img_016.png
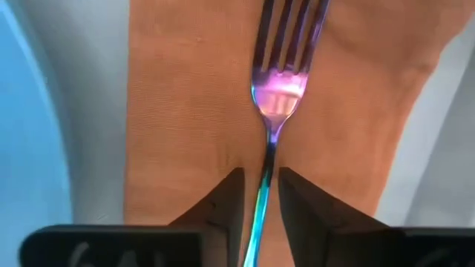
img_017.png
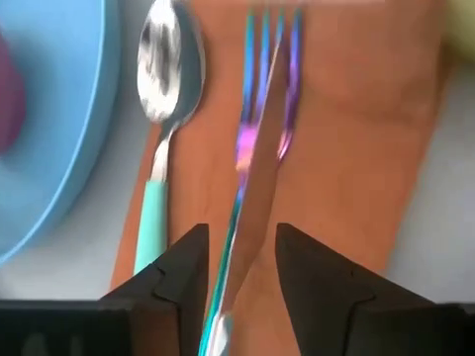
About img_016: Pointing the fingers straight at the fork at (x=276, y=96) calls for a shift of 5 millimetres to the right and 35 millimetres up.
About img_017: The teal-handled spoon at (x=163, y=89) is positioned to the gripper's left.
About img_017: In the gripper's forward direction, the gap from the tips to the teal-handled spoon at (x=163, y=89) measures 63 millimetres.
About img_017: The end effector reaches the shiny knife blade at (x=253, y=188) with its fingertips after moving 6 millimetres to the right, 5 millimetres up and 28 millimetres forward.
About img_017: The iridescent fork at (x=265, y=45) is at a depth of 135 millimetres.
